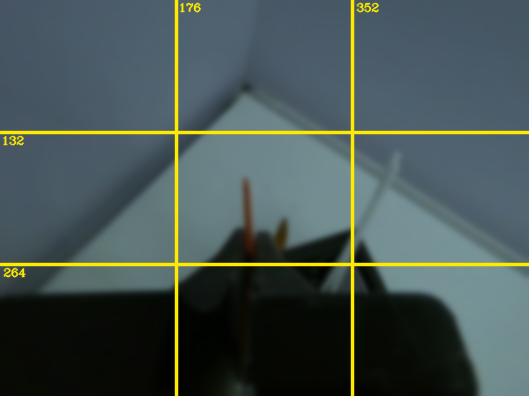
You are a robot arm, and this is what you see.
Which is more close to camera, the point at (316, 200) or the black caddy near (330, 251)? the black caddy near (330, 251)
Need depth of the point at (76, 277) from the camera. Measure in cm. ~37.6cm
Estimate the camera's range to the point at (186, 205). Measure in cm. ~44.5cm
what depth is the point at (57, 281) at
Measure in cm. ~36.9cm
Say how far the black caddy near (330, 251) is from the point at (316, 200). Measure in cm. ~18.5cm
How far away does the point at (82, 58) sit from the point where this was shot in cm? ~26.8cm
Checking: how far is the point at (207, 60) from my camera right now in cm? ~44.4cm
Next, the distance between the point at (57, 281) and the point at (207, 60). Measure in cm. ~33.7cm
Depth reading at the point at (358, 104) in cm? ~50.9cm
